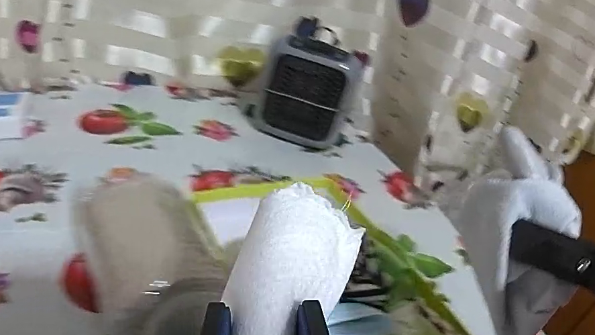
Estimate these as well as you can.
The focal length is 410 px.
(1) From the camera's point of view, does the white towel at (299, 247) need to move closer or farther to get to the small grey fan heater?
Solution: farther
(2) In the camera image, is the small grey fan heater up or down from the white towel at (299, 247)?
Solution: up
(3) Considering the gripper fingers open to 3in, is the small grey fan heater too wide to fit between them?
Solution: yes
